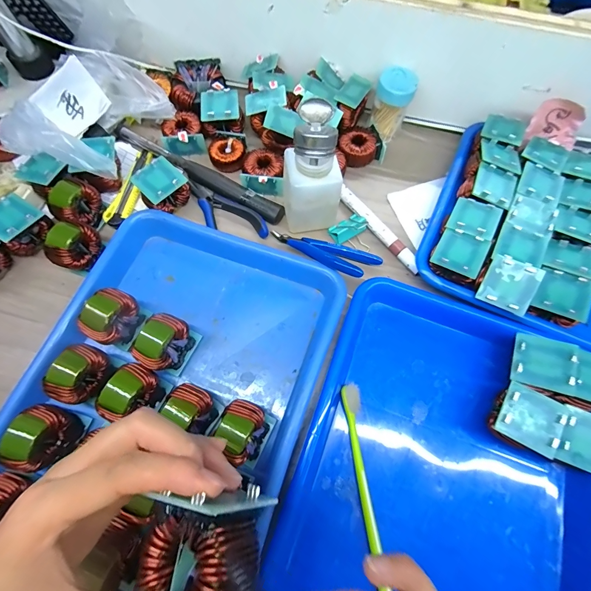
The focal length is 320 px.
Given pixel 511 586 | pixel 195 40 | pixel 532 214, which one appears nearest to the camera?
pixel 511 586

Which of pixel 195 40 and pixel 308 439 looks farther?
pixel 195 40

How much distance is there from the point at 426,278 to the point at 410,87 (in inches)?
8.92

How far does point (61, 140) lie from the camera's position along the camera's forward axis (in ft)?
1.031

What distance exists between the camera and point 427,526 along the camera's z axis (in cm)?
27.5

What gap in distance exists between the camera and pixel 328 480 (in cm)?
28.2

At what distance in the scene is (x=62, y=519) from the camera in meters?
0.126

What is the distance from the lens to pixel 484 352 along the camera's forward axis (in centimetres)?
31.5

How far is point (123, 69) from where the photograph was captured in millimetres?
377

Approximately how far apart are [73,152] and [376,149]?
0.336 meters

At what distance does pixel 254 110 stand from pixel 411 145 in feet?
0.700

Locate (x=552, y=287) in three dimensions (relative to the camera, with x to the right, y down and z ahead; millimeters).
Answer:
(250, -8, 313)

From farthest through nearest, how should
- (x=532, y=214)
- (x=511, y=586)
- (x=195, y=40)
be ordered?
(x=195, y=40)
(x=532, y=214)
(x=511, y=586)

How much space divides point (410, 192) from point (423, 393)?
243 mm

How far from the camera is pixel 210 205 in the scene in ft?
1.235

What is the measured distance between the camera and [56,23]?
41.3 centimetres

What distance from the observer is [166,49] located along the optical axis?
1.473 feet

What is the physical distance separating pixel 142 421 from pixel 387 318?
254 mm

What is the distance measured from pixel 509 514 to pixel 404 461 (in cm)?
9.6

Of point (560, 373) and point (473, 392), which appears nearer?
point (560, 373)

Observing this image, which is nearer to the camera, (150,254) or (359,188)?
(150,254)

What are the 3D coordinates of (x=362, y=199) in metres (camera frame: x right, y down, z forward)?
(0.083, -0.118, 0.394)

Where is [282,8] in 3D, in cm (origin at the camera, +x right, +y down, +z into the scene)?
(-1.4, -32.3, 36.2)
